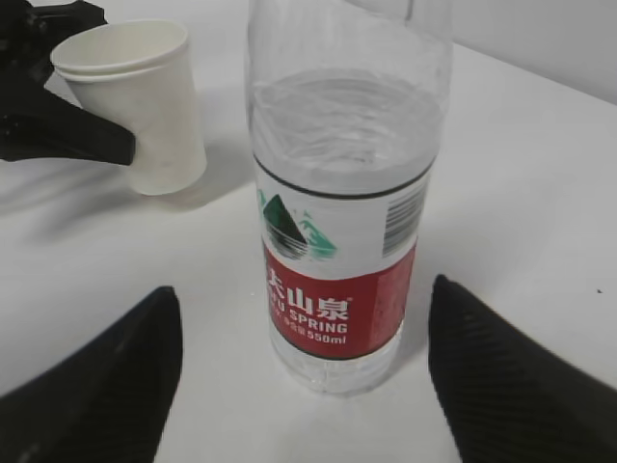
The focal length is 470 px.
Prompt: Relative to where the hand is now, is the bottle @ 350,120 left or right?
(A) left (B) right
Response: (B) right

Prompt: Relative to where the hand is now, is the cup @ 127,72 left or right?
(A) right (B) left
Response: (B) left

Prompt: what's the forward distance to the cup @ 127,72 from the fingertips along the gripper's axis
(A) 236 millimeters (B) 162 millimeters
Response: (B) 162 millimeters

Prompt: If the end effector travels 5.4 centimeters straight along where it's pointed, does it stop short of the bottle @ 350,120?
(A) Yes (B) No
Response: (B) No

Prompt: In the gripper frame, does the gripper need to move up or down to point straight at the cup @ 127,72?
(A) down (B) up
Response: (B) up

